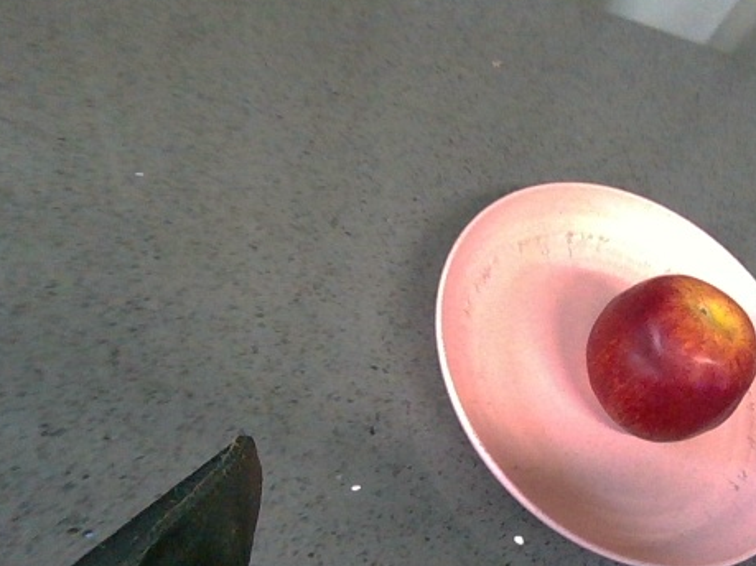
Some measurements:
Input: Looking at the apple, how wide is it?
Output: Roughly 7.6 centimetres.
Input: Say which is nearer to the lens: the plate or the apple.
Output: The apple.
